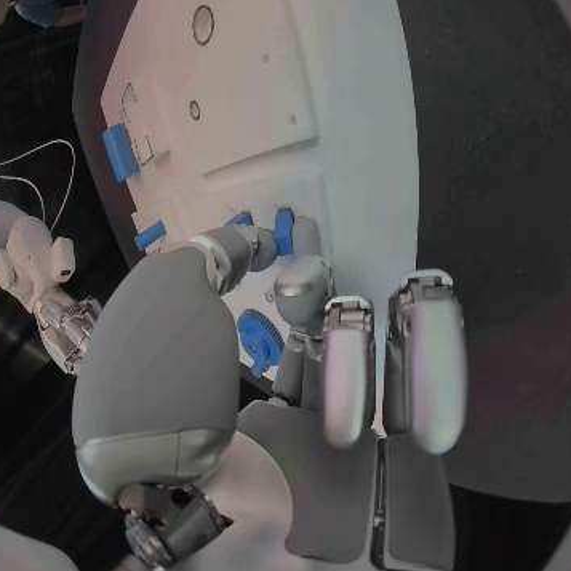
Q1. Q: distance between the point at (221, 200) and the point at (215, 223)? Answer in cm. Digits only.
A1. 2.5

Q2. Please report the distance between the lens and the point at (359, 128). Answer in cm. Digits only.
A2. 9.4

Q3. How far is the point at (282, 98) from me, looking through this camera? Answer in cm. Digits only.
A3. 10.0

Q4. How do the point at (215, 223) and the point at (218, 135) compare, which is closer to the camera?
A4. point at (218, 135)

